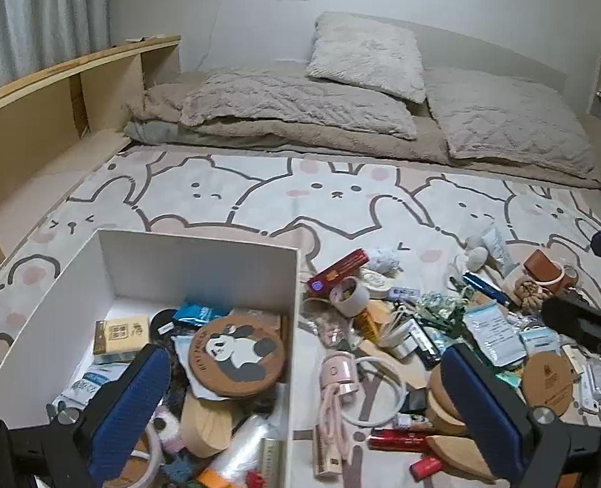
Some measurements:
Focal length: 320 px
(1) What's the spatial distance between the red tube @ [398, 441] and the bunny-print rug @ [333, 199]? Report lengths in metres. Just the number.
Solution: 0.492
(2) Could you tell me how far apart the point at [222, 312] and the panda coaster @ [237, 350] really are? Report lengths in metres. Just the number.
Solution: 0.110
(3) From where the camera sits, does the bunny-print rug @ [333, 199] lie nearer than the panda coaster @ [237, 350]?
Solution: no
